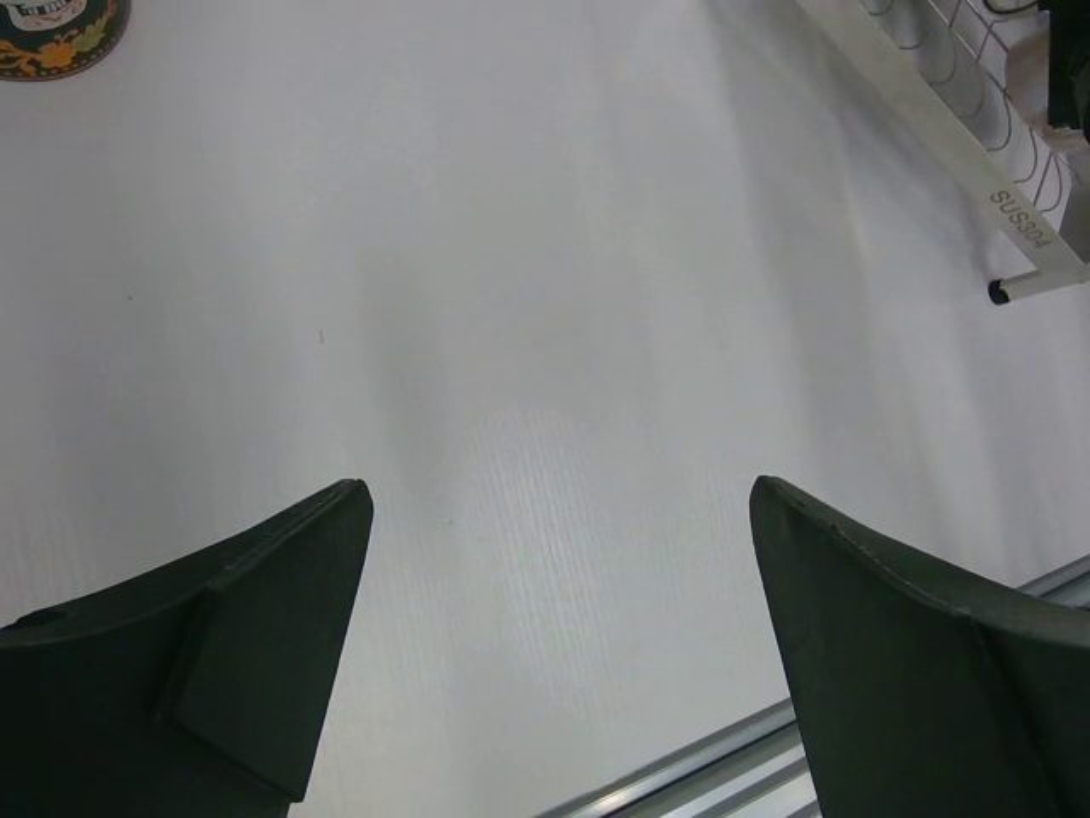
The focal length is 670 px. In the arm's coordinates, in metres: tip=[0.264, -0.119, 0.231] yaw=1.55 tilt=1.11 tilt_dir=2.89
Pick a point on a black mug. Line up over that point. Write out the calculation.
Black mug: at (51, 38)
Spot straight below the gripper: (383, 518)
Offset right in the image ~ -0.156 m
Offset up in the image ~ 0.197 m
Image right, in the arm's axes = (cos(yaw), sin(yaw)) = (cos(1.55), sin(1.55)) = (0.021, 1.000)
Image up, in the arm's axes = (-sin(yaw), cos(yaw)) = (-1.000, 0.021)
Move = offset right * image right + offset up * image up = -0.156 * (0.021, 1.000) + 0.197 * (-1.000, 0.021) = (-0.200, -0.152) m
Target = tip + move = (0.264, -0.119) + (-0.200, -0.152) = (0.064, -0.271) m
Distance to move = sqrt((-0.200)**2 + (-0.152)**2) = 0.251 m
Lined up to begin with (within 0.02 m)? 0.251 >= 0.02, so no
